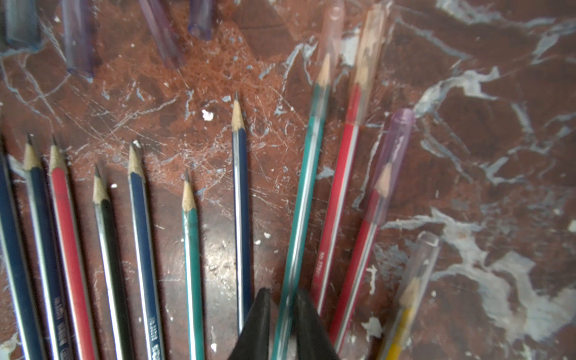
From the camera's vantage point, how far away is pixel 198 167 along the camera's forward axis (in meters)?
0.105

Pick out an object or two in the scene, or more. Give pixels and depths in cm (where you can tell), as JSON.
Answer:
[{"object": "clear protective cover", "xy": [329, 37]}, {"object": "green pencil", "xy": [308, 155], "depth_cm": 9.2}]

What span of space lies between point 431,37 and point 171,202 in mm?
144

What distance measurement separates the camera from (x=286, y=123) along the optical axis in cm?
9.9

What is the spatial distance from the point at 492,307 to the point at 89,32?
23.6cm

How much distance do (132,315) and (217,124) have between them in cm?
11.1

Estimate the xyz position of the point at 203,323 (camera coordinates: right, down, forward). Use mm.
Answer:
(-42, 71, 108)

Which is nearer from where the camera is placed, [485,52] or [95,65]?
[485,52]

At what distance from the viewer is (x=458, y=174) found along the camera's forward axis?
9.0cm

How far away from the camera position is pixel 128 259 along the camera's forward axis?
0.369 ft

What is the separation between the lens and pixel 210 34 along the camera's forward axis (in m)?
0.102

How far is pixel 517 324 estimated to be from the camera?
0.295ft

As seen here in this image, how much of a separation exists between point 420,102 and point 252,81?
0.258 ft

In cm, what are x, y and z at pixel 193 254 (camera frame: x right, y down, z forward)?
(-4.5, 3.4, 10.3)

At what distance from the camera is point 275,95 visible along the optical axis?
0.324ft

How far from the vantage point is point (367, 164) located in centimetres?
9.5
